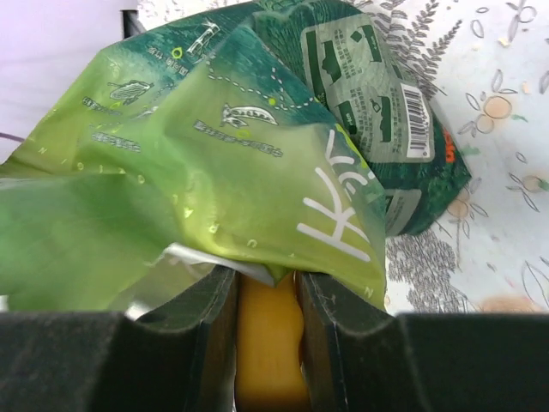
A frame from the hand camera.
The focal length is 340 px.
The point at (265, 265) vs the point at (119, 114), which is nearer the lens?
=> Of the point at (265, 265) and the point at (119, 114), the one in front from the camera's view is the point at (265, 265).
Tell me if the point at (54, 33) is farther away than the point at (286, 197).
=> yep
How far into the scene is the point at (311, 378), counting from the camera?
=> The estimated depth of the point at (311, 378) from the camera is 3.4 in.
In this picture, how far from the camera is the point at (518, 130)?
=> Relative to the camera, the point at (518, 130) sits at a depth of 6.6 in.
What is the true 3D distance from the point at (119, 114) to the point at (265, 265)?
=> The real-world distance between the point at (119, 114) and the point at (265, 265) is approximately 3.8 in.
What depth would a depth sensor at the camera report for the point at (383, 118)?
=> Along the camera's viewing axis, the point at (383, 118) is 6.2 in out.
